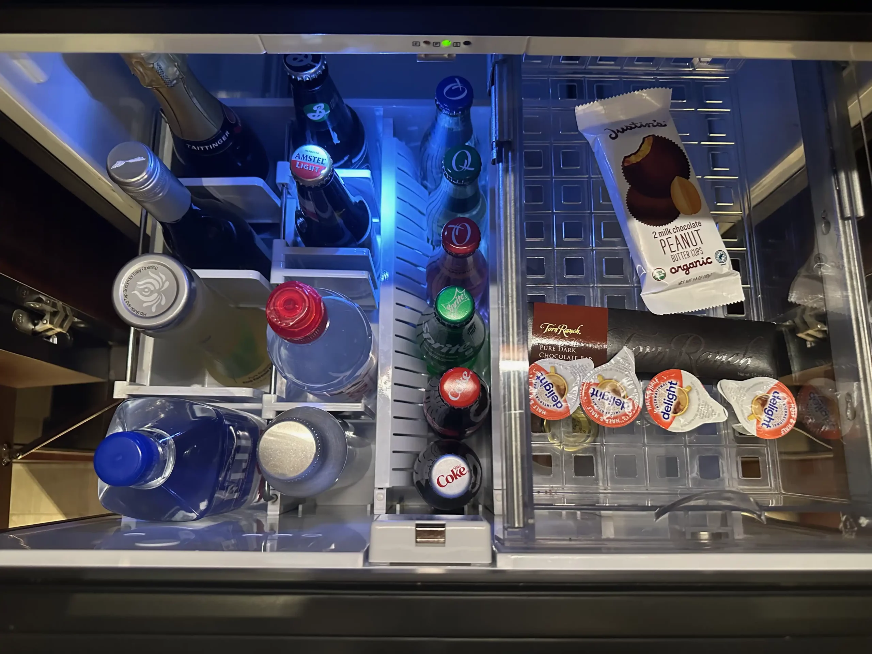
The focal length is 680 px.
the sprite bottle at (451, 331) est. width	0.05 m
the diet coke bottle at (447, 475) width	0.05 m
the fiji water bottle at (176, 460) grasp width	0.08 m
